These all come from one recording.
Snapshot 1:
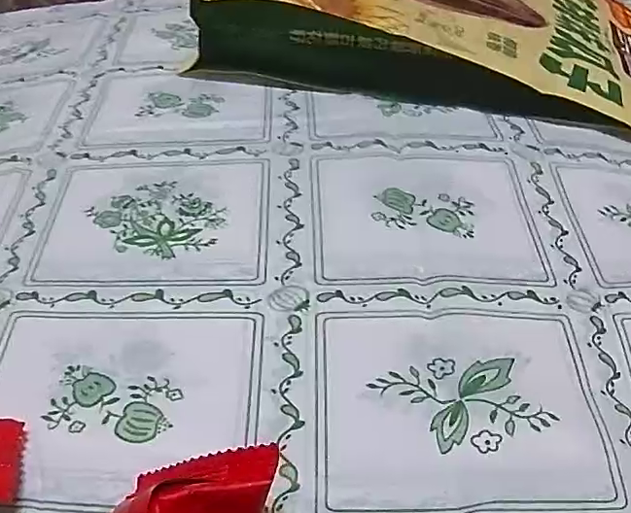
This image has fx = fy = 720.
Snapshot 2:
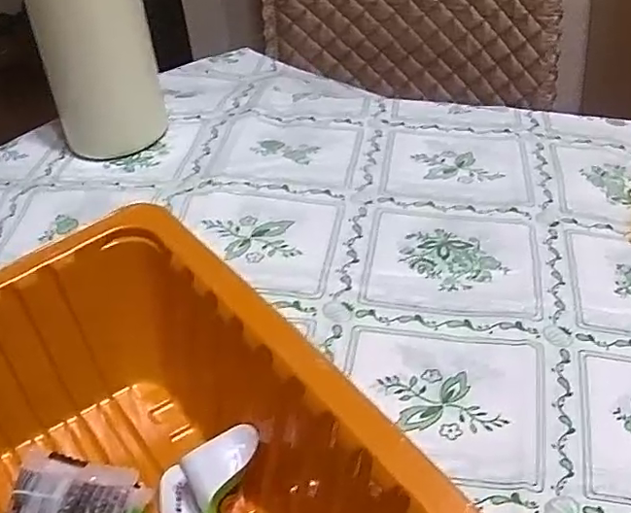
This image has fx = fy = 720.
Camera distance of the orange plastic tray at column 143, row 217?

around 274 millimetres

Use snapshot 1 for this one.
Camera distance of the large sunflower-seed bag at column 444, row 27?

around 326 millimetres

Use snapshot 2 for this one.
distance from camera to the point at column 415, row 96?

around 1061 millimetres

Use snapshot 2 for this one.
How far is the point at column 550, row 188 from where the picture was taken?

around 395 millimetres

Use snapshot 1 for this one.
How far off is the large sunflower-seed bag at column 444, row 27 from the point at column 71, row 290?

around 207 millimetres

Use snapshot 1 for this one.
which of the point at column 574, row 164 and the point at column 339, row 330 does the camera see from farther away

the point at column 574, row 164

